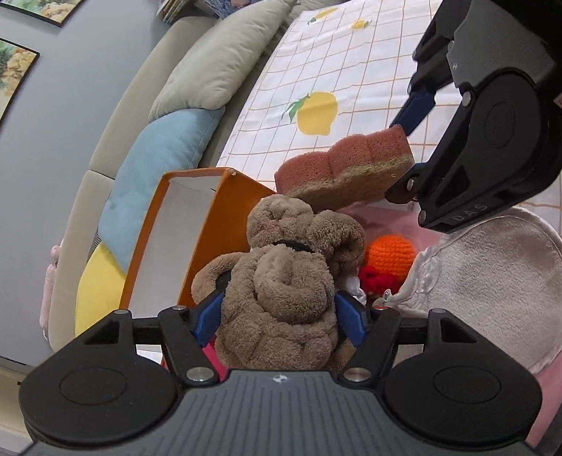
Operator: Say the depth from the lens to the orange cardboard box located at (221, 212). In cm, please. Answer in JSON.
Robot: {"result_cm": 21.6}
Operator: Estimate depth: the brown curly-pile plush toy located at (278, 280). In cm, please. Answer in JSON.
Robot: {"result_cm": 12.9}
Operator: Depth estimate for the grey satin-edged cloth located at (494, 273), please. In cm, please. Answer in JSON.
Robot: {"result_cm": 14.0}
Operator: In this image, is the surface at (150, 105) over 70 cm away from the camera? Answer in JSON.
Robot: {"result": true}
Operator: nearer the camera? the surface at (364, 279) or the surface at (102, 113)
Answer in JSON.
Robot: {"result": "surface at (364, 279)"}
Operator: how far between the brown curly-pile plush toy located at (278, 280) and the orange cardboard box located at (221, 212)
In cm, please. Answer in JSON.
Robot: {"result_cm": 10.6}
